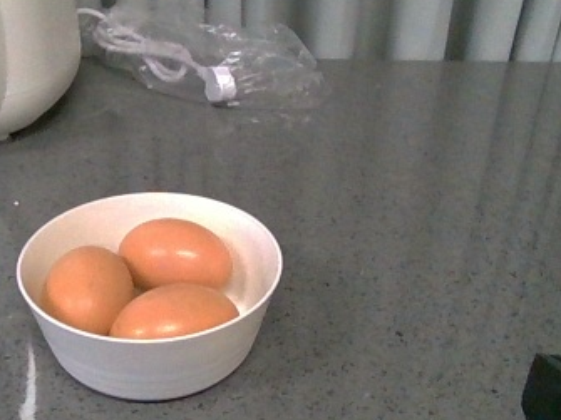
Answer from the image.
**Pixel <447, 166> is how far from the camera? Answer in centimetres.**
51.2 centimetres

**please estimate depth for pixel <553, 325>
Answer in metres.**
0.353 metres

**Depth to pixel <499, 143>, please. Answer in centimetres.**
55.5 centimetres

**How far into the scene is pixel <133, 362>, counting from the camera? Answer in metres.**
0.255 metres

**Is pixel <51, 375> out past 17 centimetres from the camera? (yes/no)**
yes

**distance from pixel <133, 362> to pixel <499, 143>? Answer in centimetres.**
39.4 centimetres

